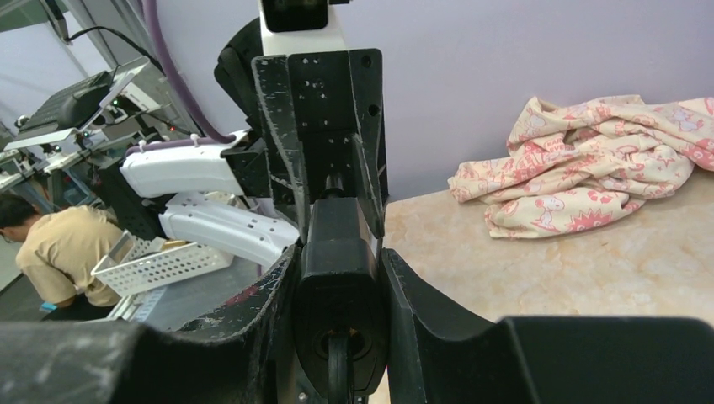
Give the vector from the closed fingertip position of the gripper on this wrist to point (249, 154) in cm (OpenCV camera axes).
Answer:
(-10.1, -6.9, 20.7)

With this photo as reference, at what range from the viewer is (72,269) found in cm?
123.5

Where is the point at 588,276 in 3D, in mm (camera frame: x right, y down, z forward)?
(288, 90, 450)

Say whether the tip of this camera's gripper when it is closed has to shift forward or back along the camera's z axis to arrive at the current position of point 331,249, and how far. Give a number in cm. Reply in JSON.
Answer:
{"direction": "back", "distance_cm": 3.1}

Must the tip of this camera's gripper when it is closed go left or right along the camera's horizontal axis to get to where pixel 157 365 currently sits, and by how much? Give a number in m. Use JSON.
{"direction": "left", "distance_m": 0.018}

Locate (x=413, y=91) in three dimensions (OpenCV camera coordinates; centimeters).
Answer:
(10.2, -20.4, 65.5)

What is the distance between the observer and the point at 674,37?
0.56m

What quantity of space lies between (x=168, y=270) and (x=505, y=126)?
726 mm

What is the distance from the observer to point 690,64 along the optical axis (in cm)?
57.7

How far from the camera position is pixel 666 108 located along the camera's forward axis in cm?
52.8

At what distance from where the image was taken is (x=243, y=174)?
377 mm

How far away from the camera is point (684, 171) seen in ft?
1.58

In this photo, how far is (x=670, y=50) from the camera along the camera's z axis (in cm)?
56.8

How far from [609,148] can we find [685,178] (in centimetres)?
9.8

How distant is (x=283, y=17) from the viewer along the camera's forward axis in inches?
9.07

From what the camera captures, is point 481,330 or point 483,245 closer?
point 481,330

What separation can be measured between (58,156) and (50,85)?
0.89 metres

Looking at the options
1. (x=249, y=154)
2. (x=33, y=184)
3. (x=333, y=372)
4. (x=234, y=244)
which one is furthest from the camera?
(x=33, y=184)

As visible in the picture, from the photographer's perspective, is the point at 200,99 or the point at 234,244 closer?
the point at 234,244

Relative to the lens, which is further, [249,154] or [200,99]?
[200,99]

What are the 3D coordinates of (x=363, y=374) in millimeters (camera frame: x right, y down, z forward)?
(2, 53, 113)

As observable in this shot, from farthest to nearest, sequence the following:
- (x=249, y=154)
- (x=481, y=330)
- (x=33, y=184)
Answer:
1. (x=33, y=184)
2. (x=249, y=154)
3. (x=481, y=330)

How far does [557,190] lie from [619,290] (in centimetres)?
16.4

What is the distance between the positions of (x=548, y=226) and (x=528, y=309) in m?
0.13

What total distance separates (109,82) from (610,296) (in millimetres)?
838

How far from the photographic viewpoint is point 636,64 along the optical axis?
58.4cm

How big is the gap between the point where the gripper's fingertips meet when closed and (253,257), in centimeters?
36.4
